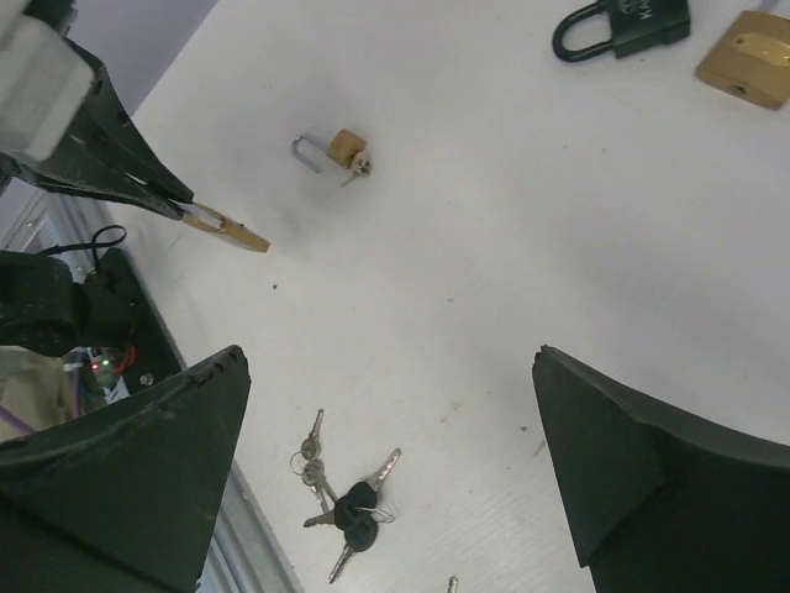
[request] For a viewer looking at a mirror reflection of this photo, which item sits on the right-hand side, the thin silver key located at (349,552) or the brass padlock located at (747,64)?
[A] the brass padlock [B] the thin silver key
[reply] B
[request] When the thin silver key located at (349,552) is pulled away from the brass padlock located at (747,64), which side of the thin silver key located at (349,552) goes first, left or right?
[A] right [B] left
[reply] B
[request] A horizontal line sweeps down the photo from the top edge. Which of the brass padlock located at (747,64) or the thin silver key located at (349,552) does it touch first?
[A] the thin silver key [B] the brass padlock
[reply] B
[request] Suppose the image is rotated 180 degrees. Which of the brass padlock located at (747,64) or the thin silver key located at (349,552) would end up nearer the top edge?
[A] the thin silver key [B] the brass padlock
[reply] A
